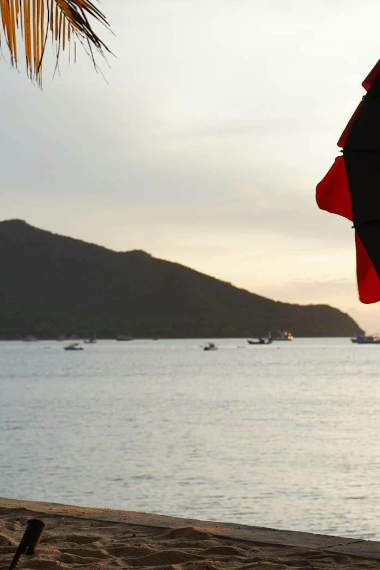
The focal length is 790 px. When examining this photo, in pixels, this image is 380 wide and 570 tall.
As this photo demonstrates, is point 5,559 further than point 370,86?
Yes

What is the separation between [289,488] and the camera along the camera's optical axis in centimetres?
1474

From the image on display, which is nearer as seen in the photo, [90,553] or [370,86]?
[370,86]

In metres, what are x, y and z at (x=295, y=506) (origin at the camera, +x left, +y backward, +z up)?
(-1.71, -12.74, -3.60)

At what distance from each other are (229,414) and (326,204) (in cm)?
2956

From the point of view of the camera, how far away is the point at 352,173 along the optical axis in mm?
4060

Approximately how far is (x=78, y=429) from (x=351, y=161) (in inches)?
992

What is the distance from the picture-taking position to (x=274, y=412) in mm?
34730

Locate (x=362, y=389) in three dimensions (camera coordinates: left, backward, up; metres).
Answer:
(-11.95, -54.44, -7.23)

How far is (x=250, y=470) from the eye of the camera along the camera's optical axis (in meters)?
17.1

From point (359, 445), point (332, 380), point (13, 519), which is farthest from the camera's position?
point (332, 380)

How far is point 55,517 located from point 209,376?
6321 centimetres

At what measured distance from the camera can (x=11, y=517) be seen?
21.5 ft

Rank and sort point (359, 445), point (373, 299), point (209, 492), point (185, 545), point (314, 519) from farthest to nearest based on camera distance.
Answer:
1. point (359, 445)
2. point (209, 492)
3. point (314, 519)
4. point (185, 545)
5. point (373, 299)

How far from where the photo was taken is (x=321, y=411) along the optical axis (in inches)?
1411

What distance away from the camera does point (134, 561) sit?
5.00 metres

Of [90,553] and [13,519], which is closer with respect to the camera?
[90,553]

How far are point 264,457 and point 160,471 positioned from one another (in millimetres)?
3283

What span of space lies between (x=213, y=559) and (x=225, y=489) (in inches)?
380

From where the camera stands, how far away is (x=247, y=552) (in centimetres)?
531

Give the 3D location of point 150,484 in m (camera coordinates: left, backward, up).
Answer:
(0.78, -15.67, -3.95)

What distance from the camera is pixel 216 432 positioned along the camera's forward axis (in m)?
25.9

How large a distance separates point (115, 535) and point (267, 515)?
21.0 ft
